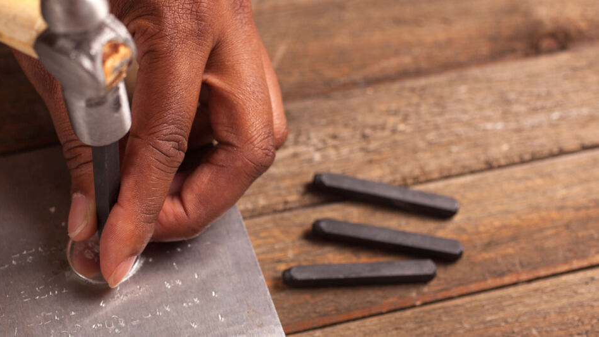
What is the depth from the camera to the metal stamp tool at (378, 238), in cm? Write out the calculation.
Opposite edges: (311, 226), (463, 252)
True span parallel to the image plane: about 6.3 cm
Apparent span = sqrt((463 - 311)^2 + (252 - 226)^2) = 154 px
Focal length: about 1620 px
Distance from the camera = focal length * true span / apparent span = 1620 * 6.3 / 154 = 66.3 cm
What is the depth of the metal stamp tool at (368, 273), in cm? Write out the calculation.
Opposite edges: (281, 278), (436, 270)
True span parallel to the image plane: about 6.2 cm
Apparent span = sqrt((436 - 281)^2 + (278 - 270)^2) = 155 px
Distance from the camera = focal length * true span / apparent span = 1620 * 6.2 / 155 = 64.8 cm
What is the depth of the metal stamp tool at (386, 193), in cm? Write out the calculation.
Opposite edges: (312, 179), (458, 210)
True span parallel to the image plane: about 6.2 cm
Apparent span = sqrt((458 - 312)^2 + (210 - 179)^2) = 149 px
Distance from the camera = focal length * true span / apparent span = 1620 * 6.2 / 149 = 67.4 cm
